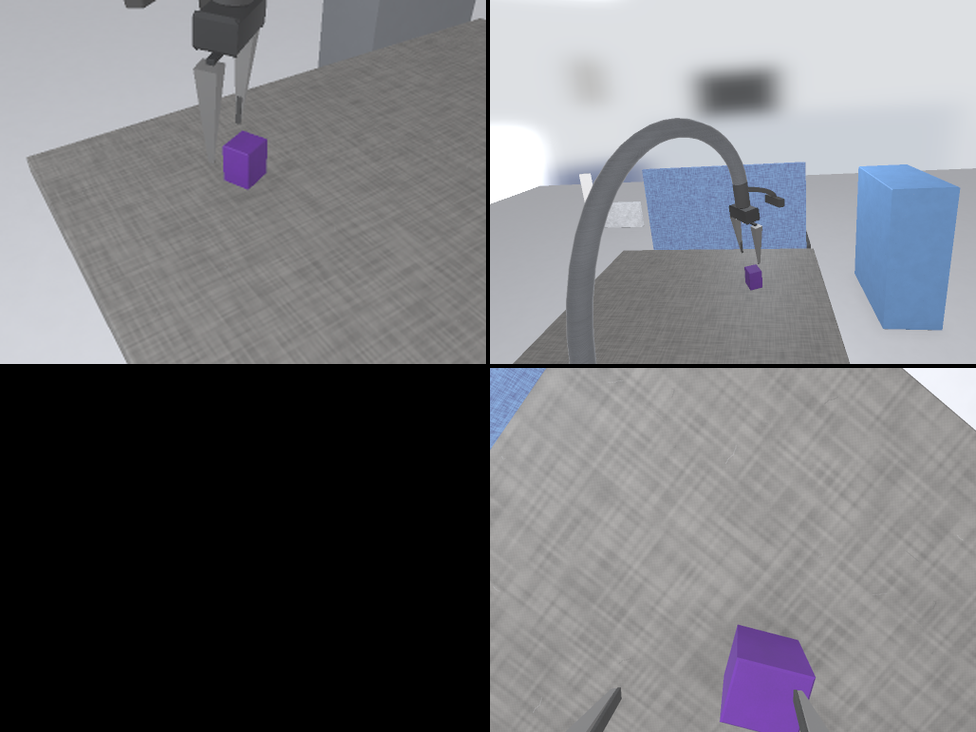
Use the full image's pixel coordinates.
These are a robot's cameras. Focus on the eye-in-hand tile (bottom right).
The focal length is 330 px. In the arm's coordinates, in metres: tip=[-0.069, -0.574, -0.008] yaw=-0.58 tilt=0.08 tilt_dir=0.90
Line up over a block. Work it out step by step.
Block: pixel (764, 681)
Spot straight below the gripper: (716, 638)
Gap right in the image ≈ 0.029 m
Gap up in the image ≈ -0.002 m
Image right, in the arm's axes = (cos(yaw), sin(yaw)) = (cos(-0.58), sin(-0.58)) = (0.836, -0.548)
Image up, in the arm's axes = (-sin(yaw), cos(yaw)) = (0.548, 0.836)
Move = gap right × image right + gap up × image up = 0.029 × (0.836, -0.548) + (-0.002) × (0.548, 0.836) = (0.023, -0.018) m
New position = tip + move = (-0.069, -0.574) + (0.023, -0.018) = (-0.046, -0.592) m
Distance to move = √(0.023² + (-0.018)²) = 0.029 m
Lined up before moving (within 0.02 m)? 0.029 ≥ 0.02, so no
